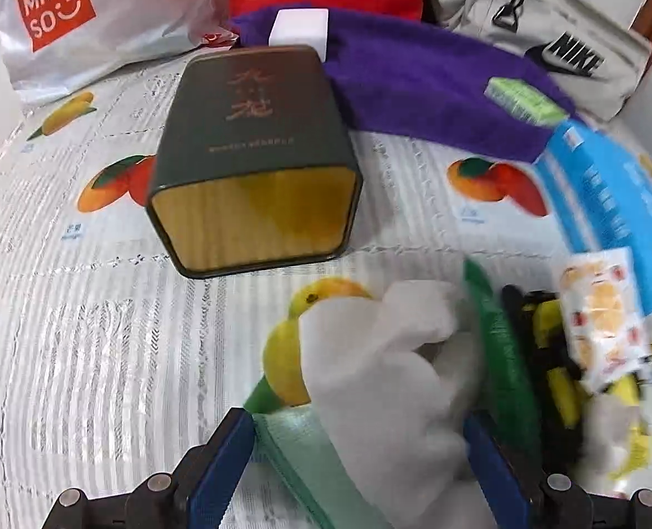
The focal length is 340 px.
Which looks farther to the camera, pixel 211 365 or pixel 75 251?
pixel 75 251

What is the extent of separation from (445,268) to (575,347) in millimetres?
80

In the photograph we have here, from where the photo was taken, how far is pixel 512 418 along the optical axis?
0.103 metres

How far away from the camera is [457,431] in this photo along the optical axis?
0.097 m

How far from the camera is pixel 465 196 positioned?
20.4 centimetres

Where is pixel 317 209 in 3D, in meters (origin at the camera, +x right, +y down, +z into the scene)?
(-0.003, -0.022, 0.134)

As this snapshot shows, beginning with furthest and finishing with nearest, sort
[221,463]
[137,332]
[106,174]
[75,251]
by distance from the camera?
1. [106,174]
2. [75,251]
3. [137,332]
4. [221,463]

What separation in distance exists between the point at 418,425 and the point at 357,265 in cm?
8.9

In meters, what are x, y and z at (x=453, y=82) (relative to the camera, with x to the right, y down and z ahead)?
(0.118, -0.187, 0.288)

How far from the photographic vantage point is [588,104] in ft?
1.142

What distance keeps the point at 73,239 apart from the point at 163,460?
0.142 meters

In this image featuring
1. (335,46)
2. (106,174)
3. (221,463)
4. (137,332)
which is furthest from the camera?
(335,46)

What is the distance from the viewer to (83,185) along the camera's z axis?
191 millimetres

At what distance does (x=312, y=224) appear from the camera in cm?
14.3

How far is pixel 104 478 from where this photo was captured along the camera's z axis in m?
0.101

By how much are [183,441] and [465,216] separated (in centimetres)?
19.1

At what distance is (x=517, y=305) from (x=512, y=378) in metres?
0.059

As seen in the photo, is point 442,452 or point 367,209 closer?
point 442,452

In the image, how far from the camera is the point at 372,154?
21.4 cm

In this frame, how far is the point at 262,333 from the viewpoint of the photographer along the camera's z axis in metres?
0.144

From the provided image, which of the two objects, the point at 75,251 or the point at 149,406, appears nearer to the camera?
the point at 149,406

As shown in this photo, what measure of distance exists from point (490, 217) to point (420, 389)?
14.3 cm

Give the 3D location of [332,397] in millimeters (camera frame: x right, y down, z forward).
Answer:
(2, 42, 101)
